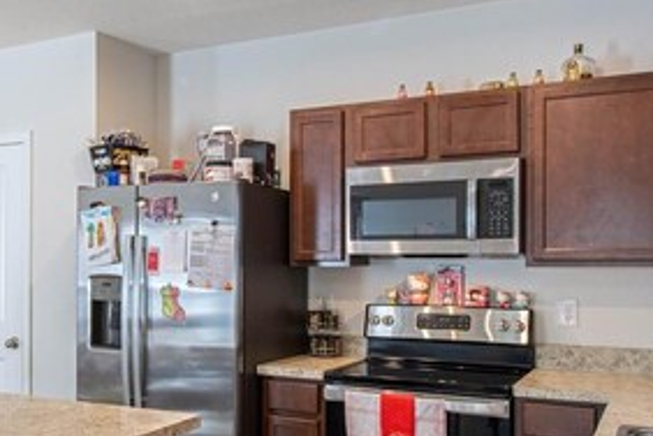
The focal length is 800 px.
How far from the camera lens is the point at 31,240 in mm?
4194

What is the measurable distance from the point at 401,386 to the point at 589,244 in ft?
3.10

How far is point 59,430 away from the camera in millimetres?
2072

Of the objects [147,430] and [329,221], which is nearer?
[147,430]

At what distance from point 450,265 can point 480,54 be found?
1.00 m

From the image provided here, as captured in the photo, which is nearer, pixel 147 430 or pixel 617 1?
pixel 147 430

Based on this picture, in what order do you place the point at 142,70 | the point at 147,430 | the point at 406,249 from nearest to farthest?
the point at 147,430 < the point at 406,249 < the point at 142,70

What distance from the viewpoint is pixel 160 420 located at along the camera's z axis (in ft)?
7.44

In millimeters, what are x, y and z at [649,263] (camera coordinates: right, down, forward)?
(1242, 190, 3480)

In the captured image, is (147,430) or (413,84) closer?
(147,430)

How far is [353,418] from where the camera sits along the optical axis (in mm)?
3404

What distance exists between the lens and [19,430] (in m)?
2.05

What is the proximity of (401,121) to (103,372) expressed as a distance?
1821 mm

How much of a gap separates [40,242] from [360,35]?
2.00m

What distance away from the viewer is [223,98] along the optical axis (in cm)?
447

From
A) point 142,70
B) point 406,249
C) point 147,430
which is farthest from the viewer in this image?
point 142,70

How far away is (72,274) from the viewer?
13.4ft

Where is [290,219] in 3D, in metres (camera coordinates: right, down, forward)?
(-0.19, 0.01, 4.01)

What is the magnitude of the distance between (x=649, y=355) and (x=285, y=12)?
87.6 inches

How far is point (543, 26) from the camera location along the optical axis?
13.0ft

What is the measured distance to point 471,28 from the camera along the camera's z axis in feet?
13.3

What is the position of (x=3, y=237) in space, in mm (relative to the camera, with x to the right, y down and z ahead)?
(-1812, 103, 4271)

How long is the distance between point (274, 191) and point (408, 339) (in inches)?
37.4
